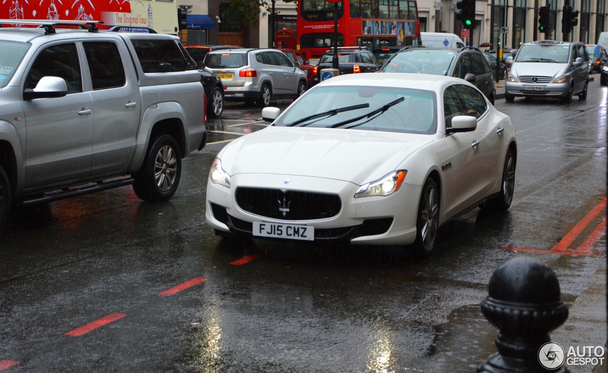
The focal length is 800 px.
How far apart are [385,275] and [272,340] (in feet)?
5.57

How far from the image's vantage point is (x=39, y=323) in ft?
15.9

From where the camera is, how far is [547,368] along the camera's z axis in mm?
2611

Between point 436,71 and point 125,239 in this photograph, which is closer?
point 125,239

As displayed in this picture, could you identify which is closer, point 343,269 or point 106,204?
point 343,269

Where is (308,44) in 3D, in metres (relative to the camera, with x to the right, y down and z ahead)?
(0.23, -6.48, 36.31)

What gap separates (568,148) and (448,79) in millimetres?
7089

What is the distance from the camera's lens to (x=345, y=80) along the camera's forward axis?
7973 millimetres

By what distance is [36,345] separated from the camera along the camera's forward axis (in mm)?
4473

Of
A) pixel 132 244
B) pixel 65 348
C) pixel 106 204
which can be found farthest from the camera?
pixel 106 204

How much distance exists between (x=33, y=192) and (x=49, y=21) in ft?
7.84

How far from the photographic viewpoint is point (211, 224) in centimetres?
657

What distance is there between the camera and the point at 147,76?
8758 millimetres

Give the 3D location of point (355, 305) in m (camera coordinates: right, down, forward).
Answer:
(0.34, 0.79, 5.26)

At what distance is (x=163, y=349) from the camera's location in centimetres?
441

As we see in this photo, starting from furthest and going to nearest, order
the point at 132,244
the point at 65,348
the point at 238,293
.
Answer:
the point at 132,244 > the point at 238,293 > the point at 65,348

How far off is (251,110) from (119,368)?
1904 centimetres

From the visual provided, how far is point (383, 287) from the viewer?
571 centimetres

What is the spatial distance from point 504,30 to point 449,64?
21.9m

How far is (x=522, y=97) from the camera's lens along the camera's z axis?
28.9m

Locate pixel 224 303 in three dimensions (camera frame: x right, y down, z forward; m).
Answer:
(-0.53, 0.78, 5.26)

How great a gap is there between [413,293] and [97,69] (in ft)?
14.1

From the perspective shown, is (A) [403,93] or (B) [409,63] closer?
(A) [403,93]
